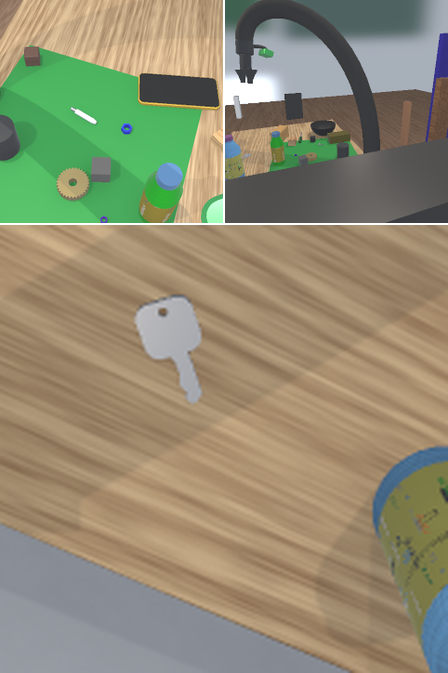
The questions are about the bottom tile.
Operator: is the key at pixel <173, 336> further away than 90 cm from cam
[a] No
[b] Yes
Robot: a
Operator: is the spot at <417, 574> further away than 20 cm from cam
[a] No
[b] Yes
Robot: b
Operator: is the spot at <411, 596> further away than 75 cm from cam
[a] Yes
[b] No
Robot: b
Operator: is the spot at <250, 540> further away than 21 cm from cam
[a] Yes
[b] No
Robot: a
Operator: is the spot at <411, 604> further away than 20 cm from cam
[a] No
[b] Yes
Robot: b
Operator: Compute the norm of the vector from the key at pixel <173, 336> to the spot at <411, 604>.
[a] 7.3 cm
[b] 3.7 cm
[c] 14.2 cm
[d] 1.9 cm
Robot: c
